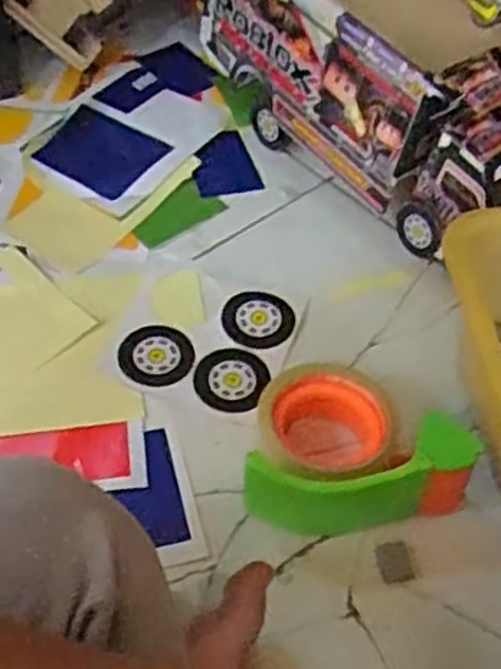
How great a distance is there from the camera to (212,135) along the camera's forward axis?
0.798 m

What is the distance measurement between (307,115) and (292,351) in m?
0.217

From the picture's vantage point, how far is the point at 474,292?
1.752ft

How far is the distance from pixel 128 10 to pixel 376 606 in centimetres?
63.3

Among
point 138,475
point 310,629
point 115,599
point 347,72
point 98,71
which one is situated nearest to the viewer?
point 115,599

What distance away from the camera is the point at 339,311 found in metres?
0.671

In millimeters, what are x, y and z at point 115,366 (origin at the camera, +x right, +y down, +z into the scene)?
(-102, 24, 616)

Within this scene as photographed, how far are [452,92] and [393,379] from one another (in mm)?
213

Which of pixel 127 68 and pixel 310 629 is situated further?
pixel 127 68

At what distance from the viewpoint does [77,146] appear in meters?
0.761

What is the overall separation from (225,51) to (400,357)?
1.078 ft

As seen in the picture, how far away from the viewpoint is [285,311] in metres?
0.666

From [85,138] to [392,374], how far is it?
0.360 m

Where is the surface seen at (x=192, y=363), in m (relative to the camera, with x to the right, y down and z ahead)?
(-0.045, 0.022, 0.626)

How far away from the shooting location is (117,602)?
12.62 inches

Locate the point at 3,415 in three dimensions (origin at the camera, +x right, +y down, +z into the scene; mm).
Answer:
(-178, 58, 585)

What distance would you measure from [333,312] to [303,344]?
1.69 inches

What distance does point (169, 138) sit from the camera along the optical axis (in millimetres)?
766

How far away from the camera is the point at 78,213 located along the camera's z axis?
0.723 meters

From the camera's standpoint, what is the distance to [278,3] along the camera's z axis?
0.669m

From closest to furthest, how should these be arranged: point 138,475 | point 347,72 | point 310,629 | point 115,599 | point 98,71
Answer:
point 115,599 → point 310,629 → point 138,475 → point 347,72 → point 98,71

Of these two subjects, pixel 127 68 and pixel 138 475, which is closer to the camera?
pixel 138 475
